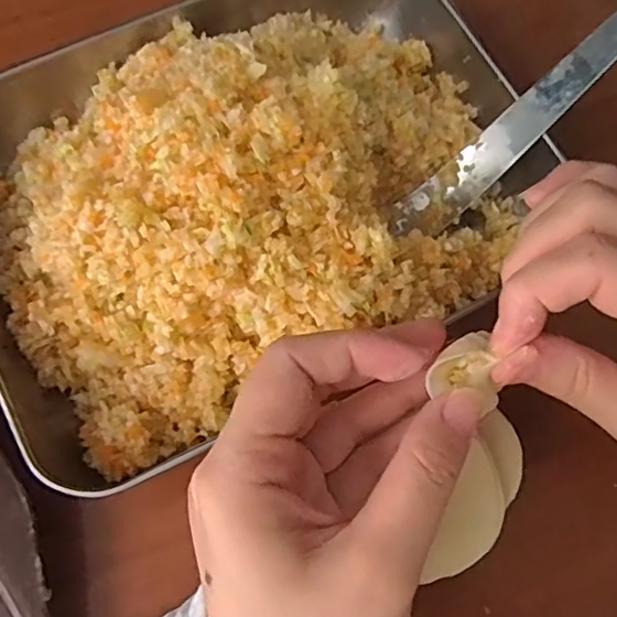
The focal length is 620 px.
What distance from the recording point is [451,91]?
0.318 meters

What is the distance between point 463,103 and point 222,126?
0.437 feet

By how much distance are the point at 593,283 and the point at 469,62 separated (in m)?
0.166

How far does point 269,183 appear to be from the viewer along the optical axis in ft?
0.824

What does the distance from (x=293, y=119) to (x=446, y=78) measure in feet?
0.388

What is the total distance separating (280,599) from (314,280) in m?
0.124

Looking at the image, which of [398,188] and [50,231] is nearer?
[50,231]

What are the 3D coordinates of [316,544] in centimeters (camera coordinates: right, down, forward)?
(0.3, 6.7, 17.3)

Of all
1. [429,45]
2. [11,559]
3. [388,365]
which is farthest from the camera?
[429,45]

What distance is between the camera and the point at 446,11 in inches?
11.88

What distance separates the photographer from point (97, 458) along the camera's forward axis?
9.90 inches

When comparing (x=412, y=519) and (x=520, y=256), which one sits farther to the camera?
(x=520, y=256)

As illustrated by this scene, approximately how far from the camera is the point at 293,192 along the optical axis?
0.832 feet

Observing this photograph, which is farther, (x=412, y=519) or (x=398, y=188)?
(x=398, y=188)

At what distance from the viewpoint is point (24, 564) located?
0.779 feet

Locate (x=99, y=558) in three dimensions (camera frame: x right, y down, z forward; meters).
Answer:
(-0.085, 0.102, 0.256)

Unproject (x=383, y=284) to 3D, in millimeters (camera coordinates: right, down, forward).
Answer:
(32, -10, 255)

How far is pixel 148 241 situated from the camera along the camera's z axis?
0.245m

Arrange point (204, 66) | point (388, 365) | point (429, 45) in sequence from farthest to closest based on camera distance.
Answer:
1. point (429, 45)
2. point (204, 66)
3. point (388, 365)

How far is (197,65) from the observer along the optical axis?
26.7 centimetres

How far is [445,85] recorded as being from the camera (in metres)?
0.319

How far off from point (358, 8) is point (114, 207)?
7.62 inches

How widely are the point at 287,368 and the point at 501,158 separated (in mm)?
162
